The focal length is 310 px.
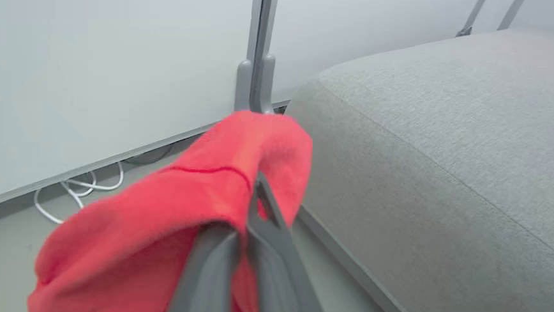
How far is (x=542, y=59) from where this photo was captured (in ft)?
2.178

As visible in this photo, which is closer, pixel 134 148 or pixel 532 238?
pixel 532 238

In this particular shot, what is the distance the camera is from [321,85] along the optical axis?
0.541 meters

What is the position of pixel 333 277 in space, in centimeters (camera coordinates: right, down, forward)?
(11.3, 24.5, 63.3)

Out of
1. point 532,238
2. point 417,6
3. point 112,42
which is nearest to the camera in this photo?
point 532,238

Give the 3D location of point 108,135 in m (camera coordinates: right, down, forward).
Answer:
(-0.363, -0.045, 0.641)

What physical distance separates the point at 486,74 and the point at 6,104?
32.47 inches

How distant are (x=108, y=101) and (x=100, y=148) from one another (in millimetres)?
114

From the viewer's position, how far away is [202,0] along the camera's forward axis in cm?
60.6

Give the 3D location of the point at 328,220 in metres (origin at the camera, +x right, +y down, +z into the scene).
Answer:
(0.090, 0.113, 0.553)

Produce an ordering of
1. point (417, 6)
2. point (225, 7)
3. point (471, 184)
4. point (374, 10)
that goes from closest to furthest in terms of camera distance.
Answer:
point (471, 184)
point (225, 7)
point (374, 10)
point (417, 6)

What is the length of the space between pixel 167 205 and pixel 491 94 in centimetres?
56.2

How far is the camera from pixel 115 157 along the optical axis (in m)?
0.687

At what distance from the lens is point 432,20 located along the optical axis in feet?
3.893

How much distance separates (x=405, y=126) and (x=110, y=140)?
0.580m

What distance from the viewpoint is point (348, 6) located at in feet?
2.894

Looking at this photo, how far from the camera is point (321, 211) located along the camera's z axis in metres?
0.564

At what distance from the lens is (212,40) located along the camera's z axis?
2.218 ft

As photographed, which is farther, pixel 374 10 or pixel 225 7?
pixel 374 10

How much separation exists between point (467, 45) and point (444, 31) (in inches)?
27.62

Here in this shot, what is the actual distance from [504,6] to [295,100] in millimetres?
1171

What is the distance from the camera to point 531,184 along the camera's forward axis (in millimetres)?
368

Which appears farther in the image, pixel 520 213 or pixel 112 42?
pixel 112 42
